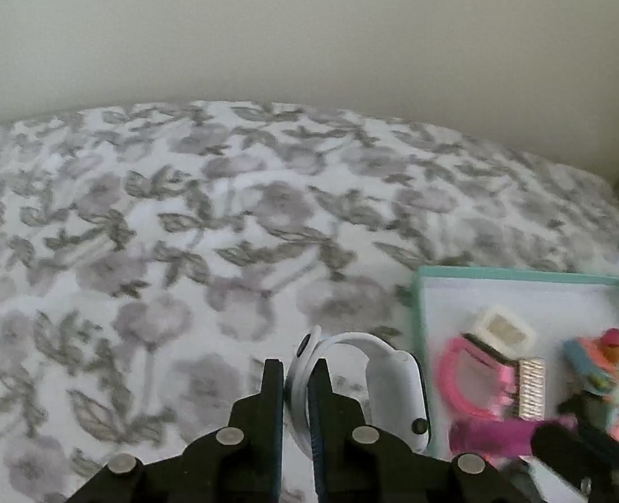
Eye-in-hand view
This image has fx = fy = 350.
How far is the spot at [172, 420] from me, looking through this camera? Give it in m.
0.208 m
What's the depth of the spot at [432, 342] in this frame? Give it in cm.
25.4 cm
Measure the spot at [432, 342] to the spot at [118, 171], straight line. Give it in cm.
37.5 cm
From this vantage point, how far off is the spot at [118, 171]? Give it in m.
0.354 m
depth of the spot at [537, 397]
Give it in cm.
20.0 cm
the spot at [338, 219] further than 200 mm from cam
Yes
